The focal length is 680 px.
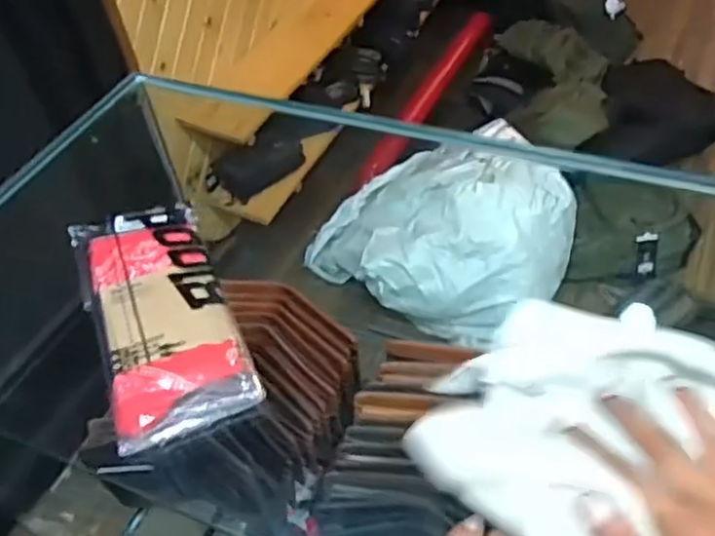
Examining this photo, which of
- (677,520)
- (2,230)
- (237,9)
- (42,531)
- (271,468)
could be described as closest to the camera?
(677,520)

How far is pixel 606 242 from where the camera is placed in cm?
187.7

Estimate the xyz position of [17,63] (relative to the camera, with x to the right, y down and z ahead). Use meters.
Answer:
(-0.629, -0.377, 1.250)

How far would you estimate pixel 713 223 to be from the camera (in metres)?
2.016

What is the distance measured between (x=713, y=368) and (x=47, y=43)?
4.223ft

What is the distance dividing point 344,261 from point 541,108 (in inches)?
27.63

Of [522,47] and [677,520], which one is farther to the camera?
[522,47]

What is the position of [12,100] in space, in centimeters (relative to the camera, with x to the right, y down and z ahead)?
(-65.1, -31.5, 127.7)

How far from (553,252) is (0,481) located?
139.2cm

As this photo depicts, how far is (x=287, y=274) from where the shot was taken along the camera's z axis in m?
2.003

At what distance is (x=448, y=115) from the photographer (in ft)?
7.697

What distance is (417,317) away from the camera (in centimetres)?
178.8

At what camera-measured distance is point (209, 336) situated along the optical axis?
1.541 ft

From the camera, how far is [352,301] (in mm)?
2001

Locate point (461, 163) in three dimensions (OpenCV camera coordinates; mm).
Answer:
(271, -274, 1768)

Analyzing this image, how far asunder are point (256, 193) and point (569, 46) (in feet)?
3.898

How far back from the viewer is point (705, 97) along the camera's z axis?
2.075 metres

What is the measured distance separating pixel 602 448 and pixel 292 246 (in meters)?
1.671

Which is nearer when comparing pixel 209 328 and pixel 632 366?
pixel 632 366

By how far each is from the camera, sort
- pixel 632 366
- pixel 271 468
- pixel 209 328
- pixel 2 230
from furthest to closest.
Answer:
pixel 2 230
pixel 271 468
pixel 209 328
pixel 632 366

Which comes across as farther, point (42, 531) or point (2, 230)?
point (2, 230)

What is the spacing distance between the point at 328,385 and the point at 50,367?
104.0 centimetres

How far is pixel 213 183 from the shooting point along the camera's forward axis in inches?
70.18
